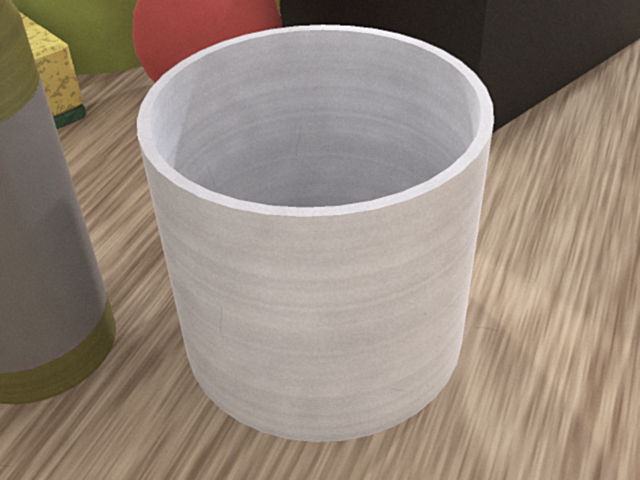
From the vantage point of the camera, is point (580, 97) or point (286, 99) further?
point (580, 97)

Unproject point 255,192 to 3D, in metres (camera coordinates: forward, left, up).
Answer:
(0.257, 0.022, 0.016)

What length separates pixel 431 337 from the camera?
20.2 cm

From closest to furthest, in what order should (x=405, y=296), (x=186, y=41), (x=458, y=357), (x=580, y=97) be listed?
1. (x=405, y=296)
2. (x=458, y=357)
3. (x=186, y=41)
4. (x=580, y=97)

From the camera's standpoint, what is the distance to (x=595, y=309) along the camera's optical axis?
25.0 cm

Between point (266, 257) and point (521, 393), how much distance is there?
3.95 inches

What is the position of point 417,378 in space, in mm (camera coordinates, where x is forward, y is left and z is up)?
(209, -27, -38)

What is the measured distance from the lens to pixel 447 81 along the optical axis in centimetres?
21.2

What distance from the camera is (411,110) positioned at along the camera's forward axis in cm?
23.0

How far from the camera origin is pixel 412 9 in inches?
12.06

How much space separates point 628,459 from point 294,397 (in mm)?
94

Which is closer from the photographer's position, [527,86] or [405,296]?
[405,296]

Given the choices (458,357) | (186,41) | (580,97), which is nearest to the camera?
(458,357)

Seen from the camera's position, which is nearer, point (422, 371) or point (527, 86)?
point (422, 371)

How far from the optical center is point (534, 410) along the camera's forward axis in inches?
8.68

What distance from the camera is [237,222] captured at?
6.49 inches

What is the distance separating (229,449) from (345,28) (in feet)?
0.418

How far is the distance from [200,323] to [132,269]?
79 mm

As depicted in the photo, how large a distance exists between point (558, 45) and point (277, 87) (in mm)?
156

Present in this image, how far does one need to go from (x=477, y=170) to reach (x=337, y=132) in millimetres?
79

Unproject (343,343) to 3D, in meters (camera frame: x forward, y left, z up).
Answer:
(0.187, -0.006, -0.026)

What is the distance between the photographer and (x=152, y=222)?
0.953ft

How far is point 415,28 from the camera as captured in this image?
310mm
